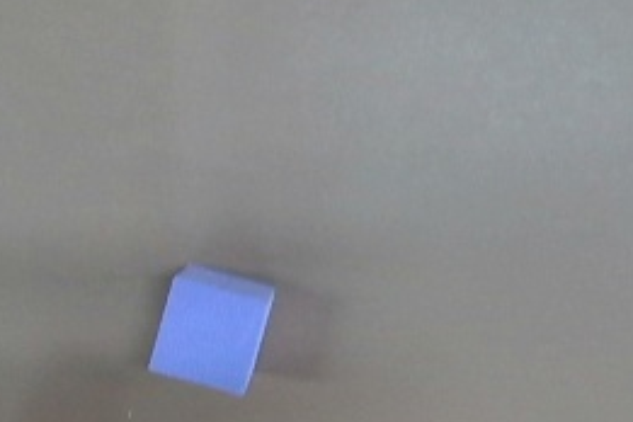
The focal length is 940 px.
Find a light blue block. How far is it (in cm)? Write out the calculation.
Pixel: (217, 309)
Endpoints: (162, 315), (261, 342)
Apparent size = sqrt((261 - 162)^2 + (342 - 315)^2) = 103 px
Actual size: about 6.2 cm
Depth = focal length * actual size / apparent size = 940 * 6.2 / 103 = 56.6 cm
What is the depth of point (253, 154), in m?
0.615
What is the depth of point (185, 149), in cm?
61.4
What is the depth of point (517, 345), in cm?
63.3
